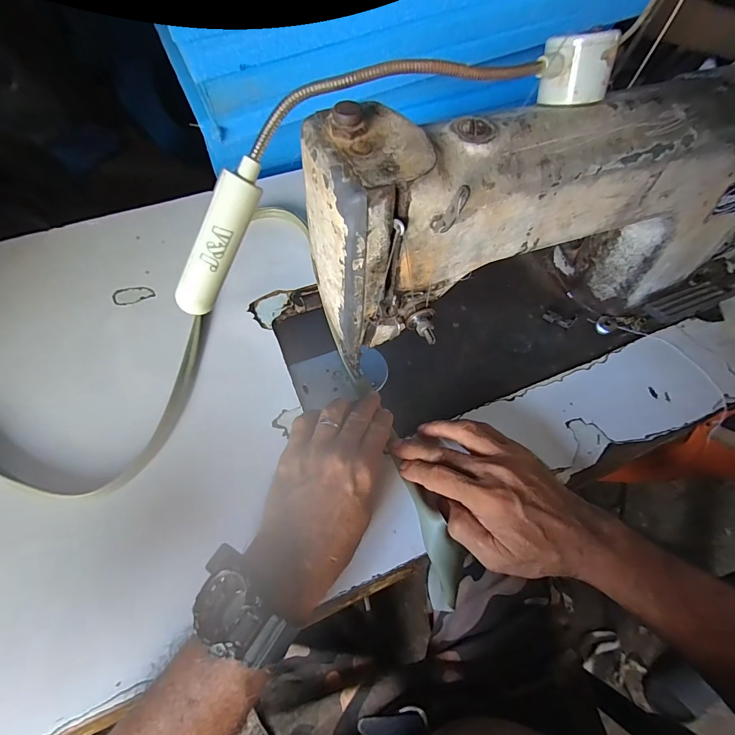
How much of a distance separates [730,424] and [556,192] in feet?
1.466

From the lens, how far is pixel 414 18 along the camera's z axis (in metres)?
0.442

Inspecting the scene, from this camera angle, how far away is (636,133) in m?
0.230

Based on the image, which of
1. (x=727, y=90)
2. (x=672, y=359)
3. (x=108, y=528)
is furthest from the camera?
(x=672, y=359)

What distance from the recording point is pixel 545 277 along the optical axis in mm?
462

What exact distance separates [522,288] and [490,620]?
40.9cm

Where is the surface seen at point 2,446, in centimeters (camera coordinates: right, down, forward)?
(-32.9, 7.1, 33.8)

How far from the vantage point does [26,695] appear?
0.857 ft

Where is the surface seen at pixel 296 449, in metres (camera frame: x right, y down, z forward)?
(-0.057, 0.066, 0.302)

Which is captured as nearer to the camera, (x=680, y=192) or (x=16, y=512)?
(x=680, y=192)

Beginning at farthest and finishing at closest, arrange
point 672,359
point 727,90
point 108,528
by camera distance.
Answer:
point 672,359
point 108,528
point 727,90

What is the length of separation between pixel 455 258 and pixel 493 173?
0.052m

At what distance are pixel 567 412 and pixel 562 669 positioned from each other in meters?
0.309

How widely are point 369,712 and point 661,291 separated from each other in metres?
0.590

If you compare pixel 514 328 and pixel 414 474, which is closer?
pixel 414 474

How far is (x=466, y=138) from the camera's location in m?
0.201

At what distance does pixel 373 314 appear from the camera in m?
0.255

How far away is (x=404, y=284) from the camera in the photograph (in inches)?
9.57

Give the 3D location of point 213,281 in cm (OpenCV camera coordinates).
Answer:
(-8.7, -4.9, 21.2)

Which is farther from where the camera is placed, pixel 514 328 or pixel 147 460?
pixel 514 328

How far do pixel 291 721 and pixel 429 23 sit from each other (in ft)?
2.765

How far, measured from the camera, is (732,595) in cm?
27.1

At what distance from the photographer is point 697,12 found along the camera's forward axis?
1.102 m
